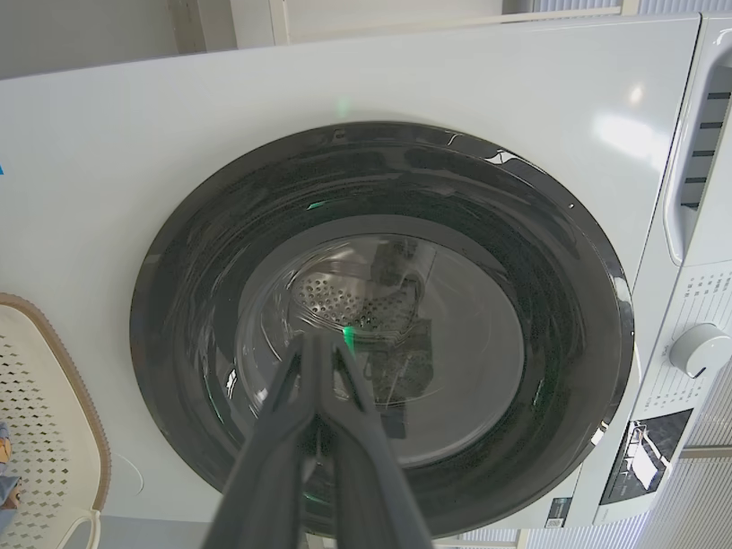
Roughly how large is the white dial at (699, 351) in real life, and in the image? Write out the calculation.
True size ≈ 5.0 cm
Endpoints: (681, 371), (721, 330)
Size in pixels = √((721 - 681)² + (371 - 330)²) = 57 px
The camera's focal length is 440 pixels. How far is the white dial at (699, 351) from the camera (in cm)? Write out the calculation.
Depth = focal length · true size / size in pixels = 440 · 5.0 / 57 = 38.6 cm
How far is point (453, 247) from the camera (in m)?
0.372
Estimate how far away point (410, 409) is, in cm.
50.6
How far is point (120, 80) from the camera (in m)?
0.327
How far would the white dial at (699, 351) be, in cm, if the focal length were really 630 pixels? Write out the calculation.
Depth = focal length · true size / size in pixels = 630 · 5.0 / 57 = 55.3 cm
